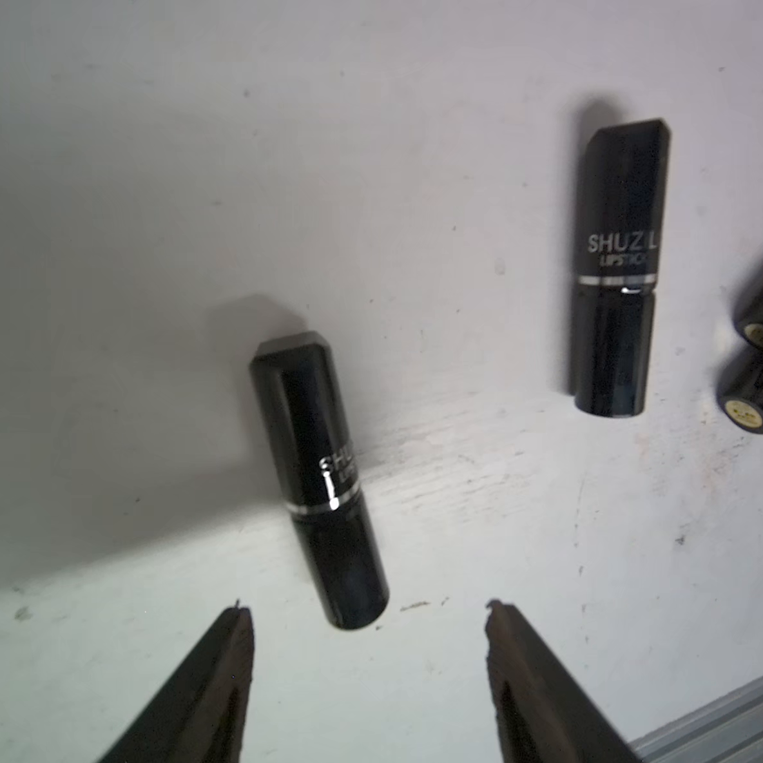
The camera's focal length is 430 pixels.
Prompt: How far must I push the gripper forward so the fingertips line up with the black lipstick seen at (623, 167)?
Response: about 61 mm

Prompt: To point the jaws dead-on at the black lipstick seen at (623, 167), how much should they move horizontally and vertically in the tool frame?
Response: right: 65 mm, up: 84 mm

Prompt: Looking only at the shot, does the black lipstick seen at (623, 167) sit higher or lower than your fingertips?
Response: higher

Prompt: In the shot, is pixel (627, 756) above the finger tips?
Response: no

